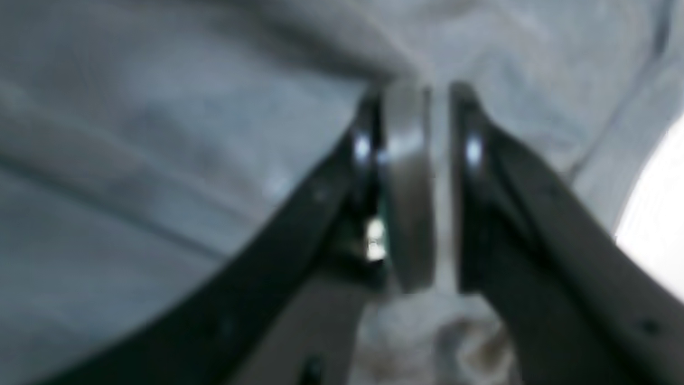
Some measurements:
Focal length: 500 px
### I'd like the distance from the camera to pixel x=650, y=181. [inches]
7.2

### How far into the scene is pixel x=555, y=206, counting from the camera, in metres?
0.073

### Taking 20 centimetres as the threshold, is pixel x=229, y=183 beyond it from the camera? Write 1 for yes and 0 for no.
0

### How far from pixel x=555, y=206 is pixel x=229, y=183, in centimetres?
8.8

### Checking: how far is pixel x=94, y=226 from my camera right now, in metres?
0.132

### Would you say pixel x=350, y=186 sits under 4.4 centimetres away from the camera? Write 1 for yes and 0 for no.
0

